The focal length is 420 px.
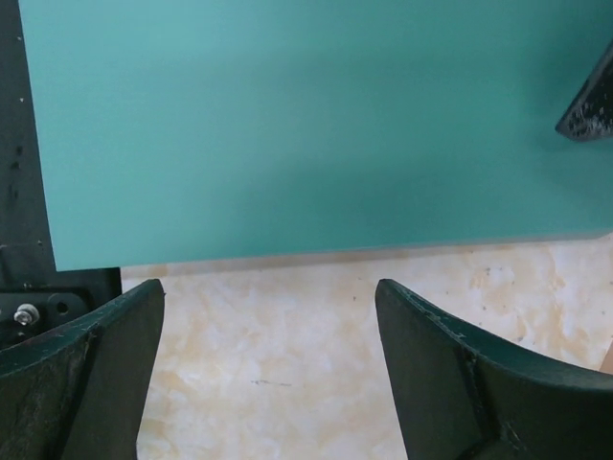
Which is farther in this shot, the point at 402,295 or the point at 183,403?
the point at 183,403

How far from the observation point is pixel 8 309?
0.769 feet

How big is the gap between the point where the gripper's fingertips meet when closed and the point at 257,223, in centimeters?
7.8

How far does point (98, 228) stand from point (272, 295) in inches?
4.19

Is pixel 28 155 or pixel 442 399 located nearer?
pixel 442 399

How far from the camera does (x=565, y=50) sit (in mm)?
221

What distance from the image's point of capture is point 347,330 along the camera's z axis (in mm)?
259

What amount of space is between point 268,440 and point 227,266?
0.12 metres

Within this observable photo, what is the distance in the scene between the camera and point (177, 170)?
0.717ft

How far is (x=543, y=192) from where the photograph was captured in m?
0.23

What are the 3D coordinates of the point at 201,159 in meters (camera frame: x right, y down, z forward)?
(-0.056, -0.038, 0.218)

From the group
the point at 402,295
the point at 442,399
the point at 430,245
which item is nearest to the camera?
the point at 442,399

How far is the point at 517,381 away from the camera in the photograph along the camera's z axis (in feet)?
0.22

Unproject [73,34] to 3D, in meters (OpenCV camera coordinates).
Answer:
(-0.123, -0.103, 0.209)

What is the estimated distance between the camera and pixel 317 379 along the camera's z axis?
265mm

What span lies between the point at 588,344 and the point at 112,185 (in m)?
0.30

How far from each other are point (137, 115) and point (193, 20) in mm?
58

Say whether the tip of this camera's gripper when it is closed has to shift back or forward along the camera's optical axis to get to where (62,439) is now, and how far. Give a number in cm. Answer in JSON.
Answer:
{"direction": "back", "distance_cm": 7.3}

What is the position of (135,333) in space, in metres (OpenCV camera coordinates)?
(-0.049, 0.030, 0.116)

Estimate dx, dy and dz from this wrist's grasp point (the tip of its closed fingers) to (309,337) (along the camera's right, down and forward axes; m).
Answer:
(0.015, 0.046, 0.110)

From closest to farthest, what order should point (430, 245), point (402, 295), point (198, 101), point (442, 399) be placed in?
point (442, 399)
point (402, 295)
point (198, 101)
point (430, 245)

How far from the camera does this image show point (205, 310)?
251mm

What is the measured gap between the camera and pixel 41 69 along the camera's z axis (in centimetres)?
20.8

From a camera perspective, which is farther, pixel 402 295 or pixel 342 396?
pixel 342 396

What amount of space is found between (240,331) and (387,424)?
11.6 cm

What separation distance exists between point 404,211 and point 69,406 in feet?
0.60

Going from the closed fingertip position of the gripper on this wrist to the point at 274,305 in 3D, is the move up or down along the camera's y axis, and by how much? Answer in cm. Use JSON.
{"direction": "down", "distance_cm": 2.4}
